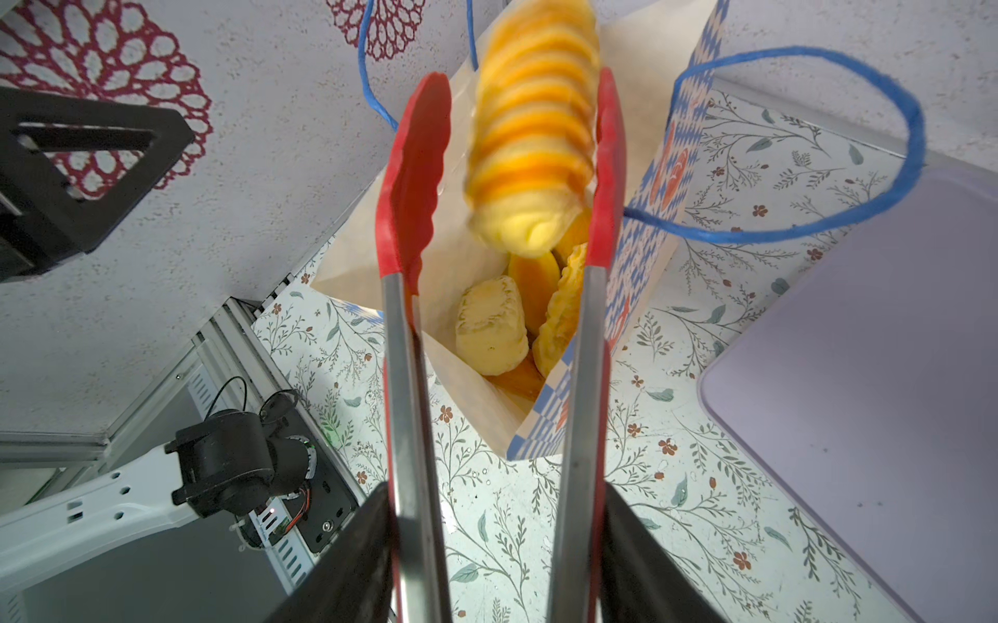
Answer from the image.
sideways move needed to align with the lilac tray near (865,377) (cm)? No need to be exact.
right: 37
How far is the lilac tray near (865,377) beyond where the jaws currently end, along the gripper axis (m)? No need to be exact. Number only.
0.21
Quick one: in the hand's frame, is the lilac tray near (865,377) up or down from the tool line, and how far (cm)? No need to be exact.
down: 13
